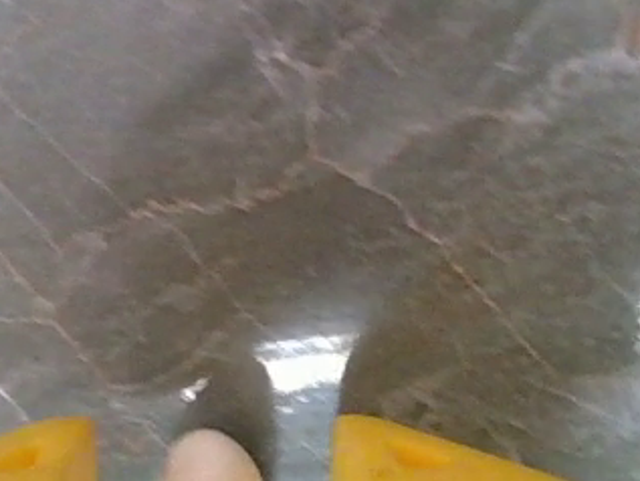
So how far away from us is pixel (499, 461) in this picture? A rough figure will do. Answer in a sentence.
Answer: The distance between the lens and pixel (499, 461) is 0.08 metres.
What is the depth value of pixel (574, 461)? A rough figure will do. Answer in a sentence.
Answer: As far as I can tell, pixel (574, 461) is 0.10 metres from the camera.
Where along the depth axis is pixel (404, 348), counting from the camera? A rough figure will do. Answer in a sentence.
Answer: Along the camera's viewing axis, pixel (404, 348) is 0.09 metres out.
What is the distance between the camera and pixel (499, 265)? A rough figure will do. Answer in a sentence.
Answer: The photo places pixel (499, 265) at a depth of 0.09 metres.
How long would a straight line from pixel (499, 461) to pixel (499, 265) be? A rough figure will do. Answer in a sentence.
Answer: A string stretched from pixel (499, 461) to pixel (499, 265) would measure 0.02 metres.
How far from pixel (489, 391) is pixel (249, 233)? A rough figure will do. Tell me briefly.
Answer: Straight-line distance, pixel (249, 233) to pixel (489, 391): 0.03 metres.
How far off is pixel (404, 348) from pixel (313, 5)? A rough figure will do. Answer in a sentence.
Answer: In the real scene, pixel (313, 5) and pixel (404, 348) are separated by 0.04 metres, point to point.
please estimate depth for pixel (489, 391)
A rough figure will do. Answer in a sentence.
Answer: Pixel (489, 391) appears at a camera distance of 0.09 metres.
